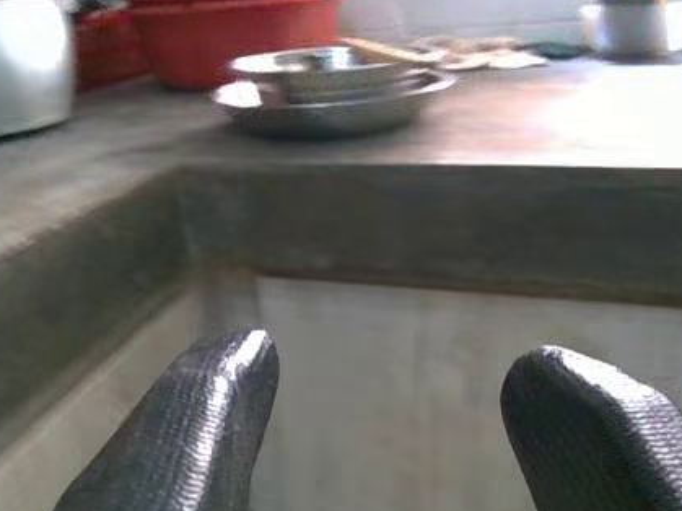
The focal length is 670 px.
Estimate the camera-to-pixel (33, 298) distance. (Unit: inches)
12.6 in.
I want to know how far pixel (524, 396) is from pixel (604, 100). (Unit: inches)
20.0 in.
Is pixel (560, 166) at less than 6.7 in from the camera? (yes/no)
No.
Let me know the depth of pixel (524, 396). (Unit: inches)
3.8 in.
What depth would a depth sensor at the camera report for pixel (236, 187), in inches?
17.1 in.
